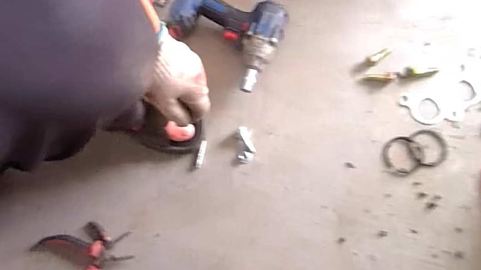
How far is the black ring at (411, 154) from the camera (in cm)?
51.7
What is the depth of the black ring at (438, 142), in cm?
52.0
